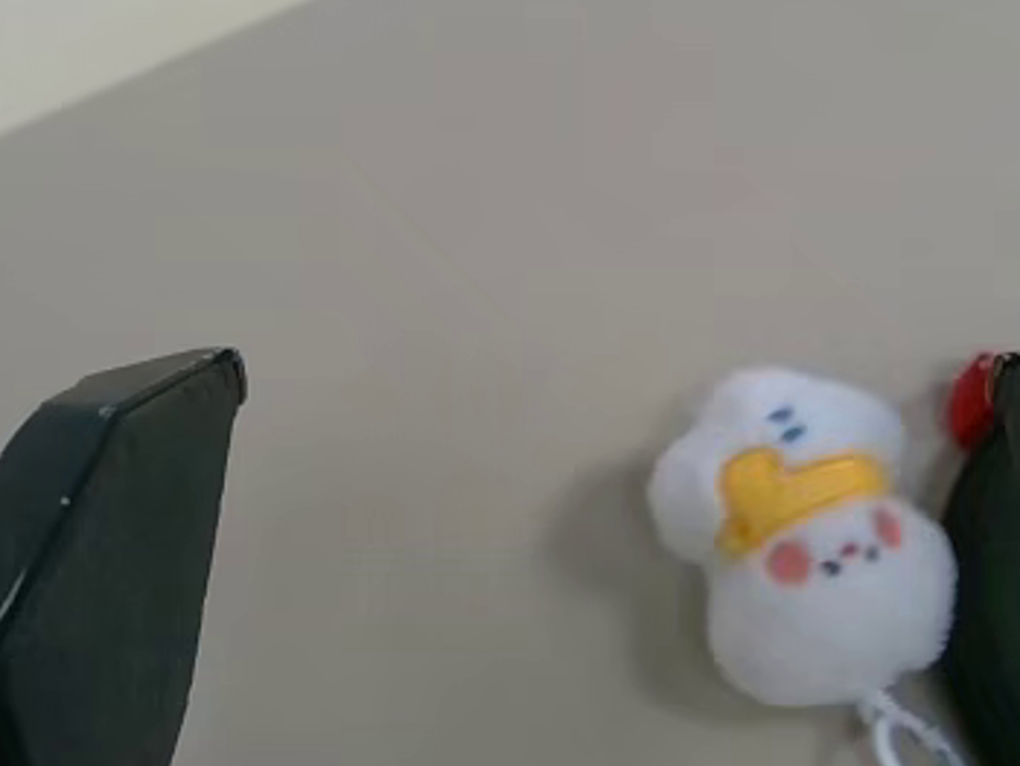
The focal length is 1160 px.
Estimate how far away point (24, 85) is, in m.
0.380
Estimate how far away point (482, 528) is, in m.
0.250
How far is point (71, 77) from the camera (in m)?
0.382
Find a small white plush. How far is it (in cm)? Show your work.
Pixel: (805, 531)
Opposite edges: (734, 374), (875, 694)
Size in pixels = √((875 − 734)² + (694 − 374)²) = 350 px
True size ≈ 6.9 cm
Distance = focal length × true size ÷ size in pixels = 1160 × 6.9 ÷ 350 = 22.9 cm
